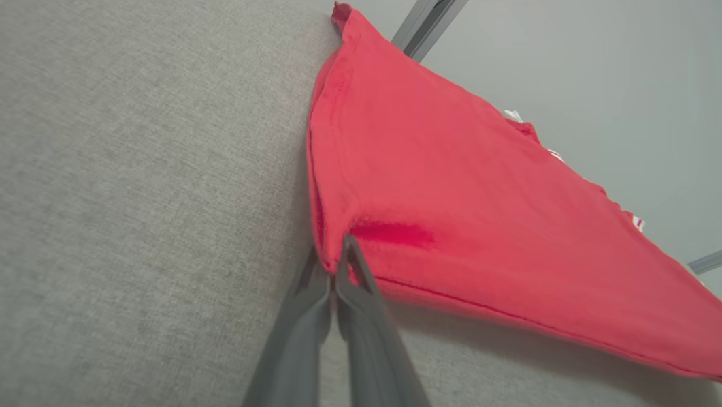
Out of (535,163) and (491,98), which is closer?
(535,163)

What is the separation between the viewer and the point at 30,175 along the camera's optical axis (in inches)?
4.01

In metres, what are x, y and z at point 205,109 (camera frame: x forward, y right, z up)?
(0.155, -0.074, 0.045)

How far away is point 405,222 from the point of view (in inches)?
6.61

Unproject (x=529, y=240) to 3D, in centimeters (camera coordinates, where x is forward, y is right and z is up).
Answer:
(22.7, 10.8, -2.4)

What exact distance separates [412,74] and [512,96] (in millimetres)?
492

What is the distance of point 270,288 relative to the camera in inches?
4.98

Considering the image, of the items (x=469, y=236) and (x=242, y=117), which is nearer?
(x=242, y=117)

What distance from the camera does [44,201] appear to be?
10.1cm

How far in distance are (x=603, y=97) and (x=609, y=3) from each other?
0.177 meters

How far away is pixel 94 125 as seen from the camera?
122 mm

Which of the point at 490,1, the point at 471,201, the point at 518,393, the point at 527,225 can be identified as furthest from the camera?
the point at 490,1

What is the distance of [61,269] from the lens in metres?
0.095

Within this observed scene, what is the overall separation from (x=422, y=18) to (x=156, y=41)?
541 mm

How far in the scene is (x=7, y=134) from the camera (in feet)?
0.341

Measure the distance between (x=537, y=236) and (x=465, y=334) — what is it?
0.344 feet

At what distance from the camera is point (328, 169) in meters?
0.155

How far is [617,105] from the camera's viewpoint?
67.0 cm

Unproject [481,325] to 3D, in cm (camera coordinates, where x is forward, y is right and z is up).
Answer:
(17.5, 6.0, -6.1)

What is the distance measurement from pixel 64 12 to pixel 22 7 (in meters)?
0.017

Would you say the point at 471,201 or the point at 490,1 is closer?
the point at 471,201

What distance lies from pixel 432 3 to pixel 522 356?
22.91 inches

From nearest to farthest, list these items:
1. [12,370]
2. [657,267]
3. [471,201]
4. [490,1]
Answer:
[12,370]
[471,201]
[657,267]
[490,1]
